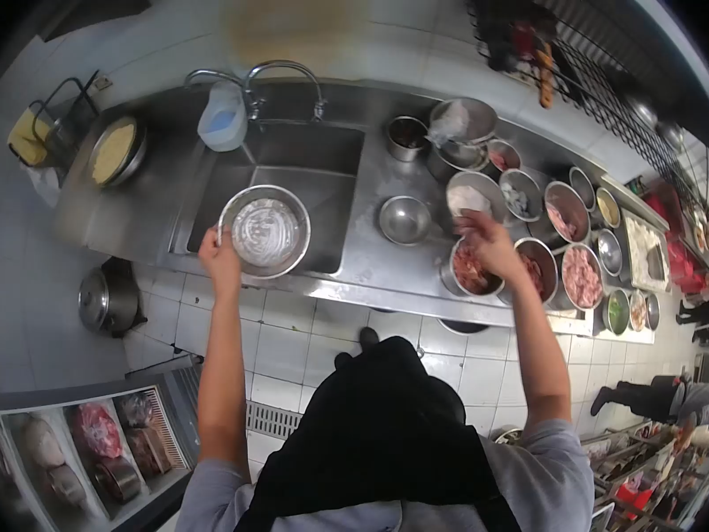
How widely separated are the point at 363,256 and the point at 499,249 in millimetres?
369

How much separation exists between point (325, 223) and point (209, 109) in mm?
595

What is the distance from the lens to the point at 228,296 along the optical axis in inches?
16.66

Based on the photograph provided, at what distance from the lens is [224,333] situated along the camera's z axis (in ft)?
1.334

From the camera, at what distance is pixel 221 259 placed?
429 millimetres

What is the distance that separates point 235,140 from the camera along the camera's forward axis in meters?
0.691

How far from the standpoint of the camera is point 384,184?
0.740 metres

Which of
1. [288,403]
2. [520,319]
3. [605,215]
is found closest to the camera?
[520,319]

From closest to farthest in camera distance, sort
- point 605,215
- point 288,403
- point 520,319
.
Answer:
point 520,319 → point 605,215 → point 288,403

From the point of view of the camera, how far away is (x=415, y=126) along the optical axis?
0.672 meters

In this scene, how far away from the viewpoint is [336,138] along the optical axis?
1.016 meters

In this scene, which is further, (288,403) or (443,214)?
(288,403)

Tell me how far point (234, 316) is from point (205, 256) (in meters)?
0.117

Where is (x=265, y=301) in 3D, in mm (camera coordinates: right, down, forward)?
(-495, 193, 1440)

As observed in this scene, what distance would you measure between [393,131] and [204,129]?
543 mm

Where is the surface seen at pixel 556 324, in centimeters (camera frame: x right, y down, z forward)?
(59.0, 16.1, 61.8)

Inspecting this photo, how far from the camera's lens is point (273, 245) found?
23.64 inches

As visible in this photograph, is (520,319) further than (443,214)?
No

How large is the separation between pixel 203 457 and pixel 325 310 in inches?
46.53

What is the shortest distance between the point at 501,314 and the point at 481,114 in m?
0.532

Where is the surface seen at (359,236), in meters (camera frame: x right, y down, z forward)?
(0.013, -0.077, 0.716)

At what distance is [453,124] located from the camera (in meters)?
0.534
